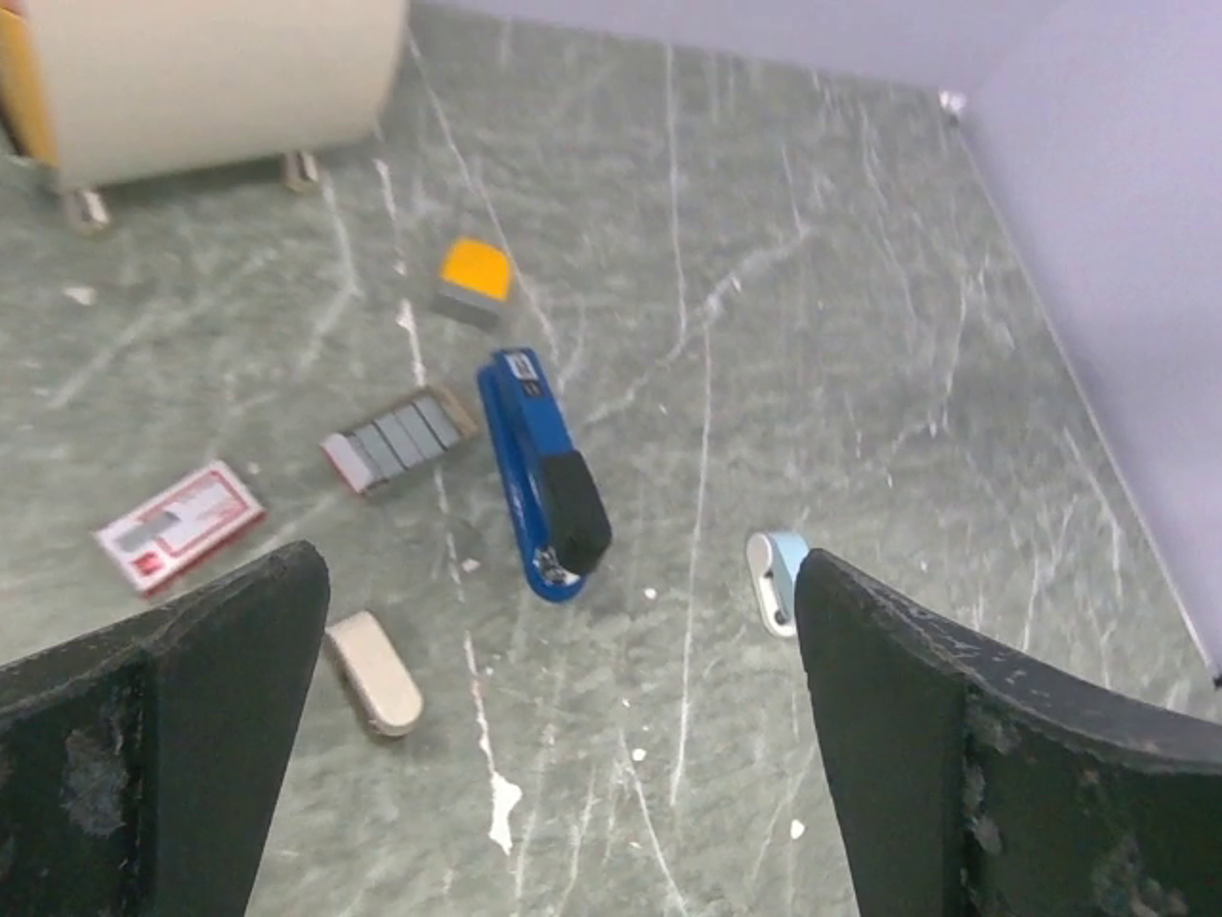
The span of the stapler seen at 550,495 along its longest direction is 14.9 cm.
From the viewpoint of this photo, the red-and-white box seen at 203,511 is 41.1 cm away.
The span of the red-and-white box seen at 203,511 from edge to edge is 4.0 cm.
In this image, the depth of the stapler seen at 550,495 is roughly 44.3 cm.
